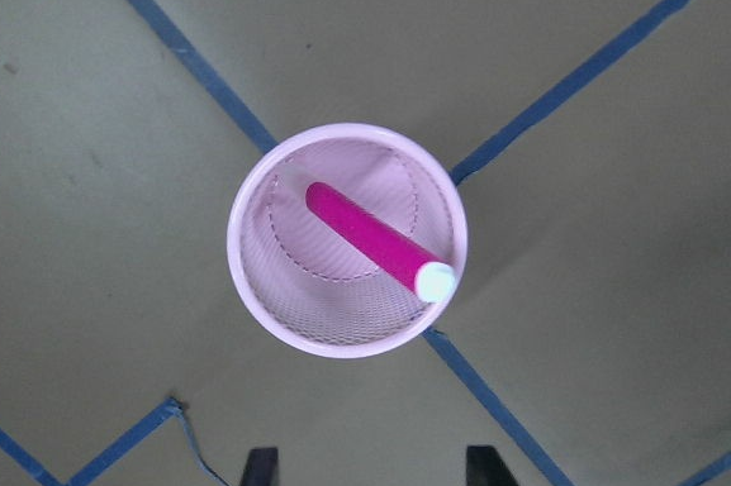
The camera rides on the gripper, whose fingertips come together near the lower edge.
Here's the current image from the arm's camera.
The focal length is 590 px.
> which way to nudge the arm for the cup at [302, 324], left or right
Left.
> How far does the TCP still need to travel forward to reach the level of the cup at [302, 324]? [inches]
Around 3.5 in.
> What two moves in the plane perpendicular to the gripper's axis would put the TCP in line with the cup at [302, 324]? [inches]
Left by 0.9 in and up by 0.9 in.
